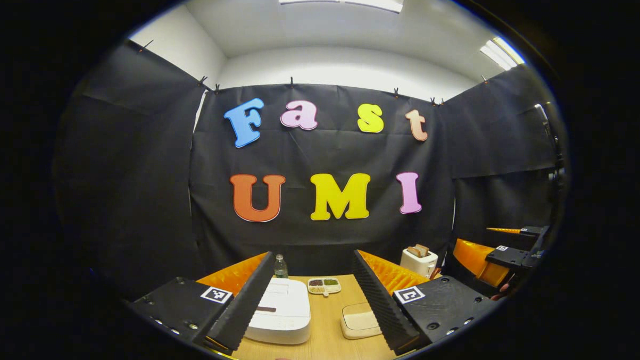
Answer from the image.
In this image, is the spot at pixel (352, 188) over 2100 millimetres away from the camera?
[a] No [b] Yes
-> [a] No
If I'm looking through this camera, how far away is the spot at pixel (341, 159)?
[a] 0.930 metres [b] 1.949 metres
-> [a] 0.930 metres
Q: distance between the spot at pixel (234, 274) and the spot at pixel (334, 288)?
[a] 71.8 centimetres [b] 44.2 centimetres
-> [a] 71.8 centimetres
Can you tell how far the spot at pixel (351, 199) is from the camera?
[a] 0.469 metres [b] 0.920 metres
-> [b] 0.920 metres
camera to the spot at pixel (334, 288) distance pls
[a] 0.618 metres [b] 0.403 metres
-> [a] 0.618 metres
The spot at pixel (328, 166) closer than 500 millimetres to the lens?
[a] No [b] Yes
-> [a] No
